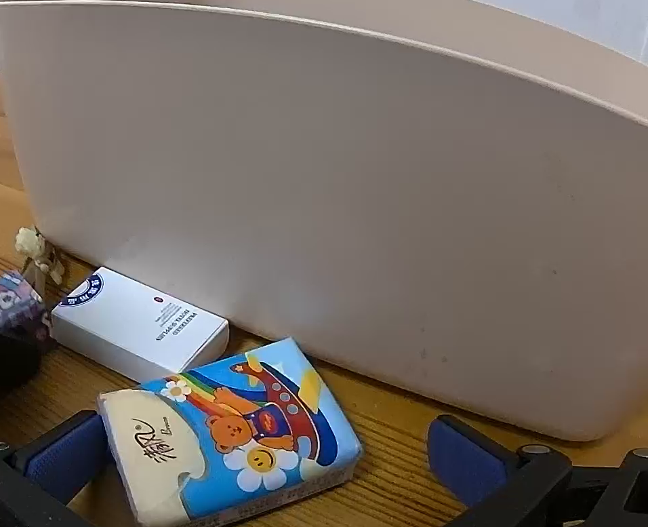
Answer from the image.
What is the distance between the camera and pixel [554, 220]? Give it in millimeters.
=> 111 millimeters or so.
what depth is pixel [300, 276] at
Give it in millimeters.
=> Its depth is about 151 millimeters.
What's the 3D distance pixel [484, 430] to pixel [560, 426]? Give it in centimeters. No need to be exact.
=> 3 centimeters
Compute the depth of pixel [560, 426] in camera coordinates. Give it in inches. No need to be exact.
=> It's about 6 inches away.
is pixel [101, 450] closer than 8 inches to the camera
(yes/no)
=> Yes
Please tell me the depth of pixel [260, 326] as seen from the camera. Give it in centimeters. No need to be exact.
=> About 17 centimeters.
